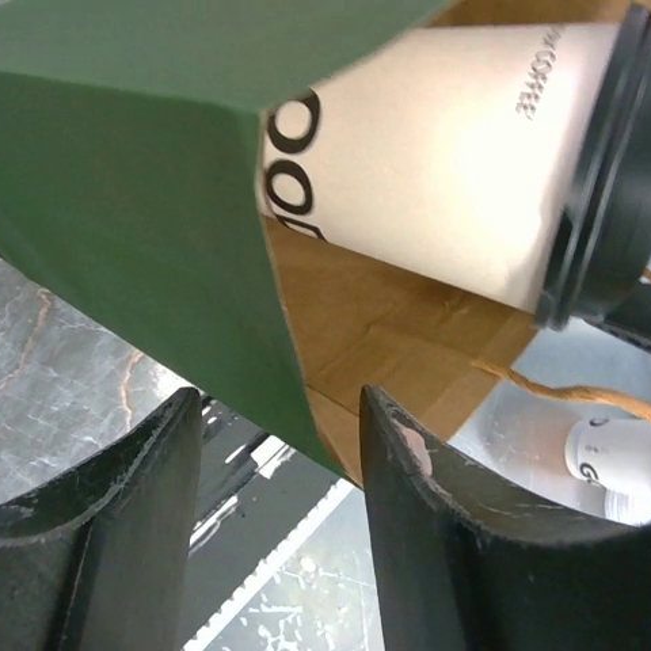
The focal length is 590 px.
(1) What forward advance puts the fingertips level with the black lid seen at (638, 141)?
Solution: about 3.1 centimetres
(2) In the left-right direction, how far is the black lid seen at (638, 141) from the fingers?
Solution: right 7.9 centimetres
